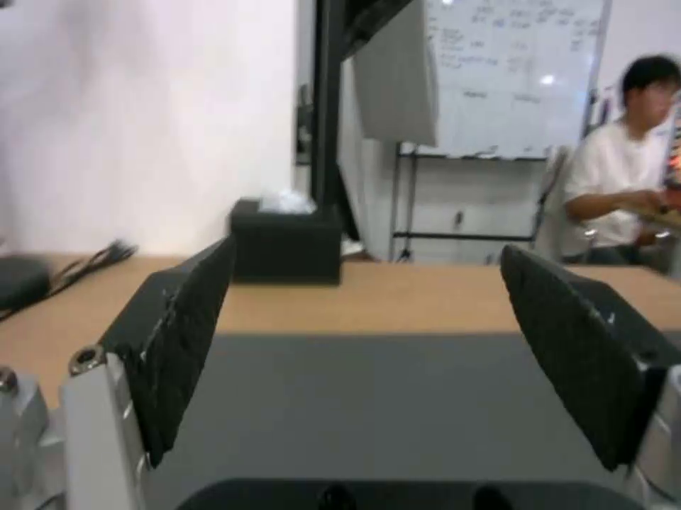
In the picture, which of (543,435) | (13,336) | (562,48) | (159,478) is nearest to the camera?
(159,478)

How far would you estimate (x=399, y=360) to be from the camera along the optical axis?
1.504ft

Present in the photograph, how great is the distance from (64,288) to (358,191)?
2661 mm

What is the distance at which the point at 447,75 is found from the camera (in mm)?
2723

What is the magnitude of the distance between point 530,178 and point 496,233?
1.561 ft

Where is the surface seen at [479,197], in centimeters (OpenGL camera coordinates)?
(127.3, 40.9, -317.4)

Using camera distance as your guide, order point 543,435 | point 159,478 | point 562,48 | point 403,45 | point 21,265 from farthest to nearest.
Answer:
1. point 562,48
2. point 403,45
3. point 21,265
4. point 543,435
5. point 159,478

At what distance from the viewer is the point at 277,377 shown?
0.41 meters

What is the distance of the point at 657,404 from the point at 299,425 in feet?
1.05

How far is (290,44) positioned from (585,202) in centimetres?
177.7

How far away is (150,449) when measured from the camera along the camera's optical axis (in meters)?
0.08

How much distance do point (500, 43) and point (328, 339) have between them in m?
2.90

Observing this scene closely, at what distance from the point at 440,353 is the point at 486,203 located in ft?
9.89

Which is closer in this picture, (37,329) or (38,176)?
(37,329)

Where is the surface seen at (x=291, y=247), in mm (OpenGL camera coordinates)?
(-89, 13, -613)

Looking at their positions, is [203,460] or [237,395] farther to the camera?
[237,395]

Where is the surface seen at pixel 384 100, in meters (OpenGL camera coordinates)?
(0.233, 0.630, -1.841)

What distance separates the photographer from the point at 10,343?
427 millimetres

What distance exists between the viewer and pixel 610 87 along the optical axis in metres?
2.89

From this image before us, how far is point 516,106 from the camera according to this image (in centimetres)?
285.2

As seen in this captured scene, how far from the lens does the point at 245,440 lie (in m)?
0.33

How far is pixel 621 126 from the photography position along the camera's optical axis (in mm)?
1879

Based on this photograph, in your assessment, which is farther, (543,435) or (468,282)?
(468,282)
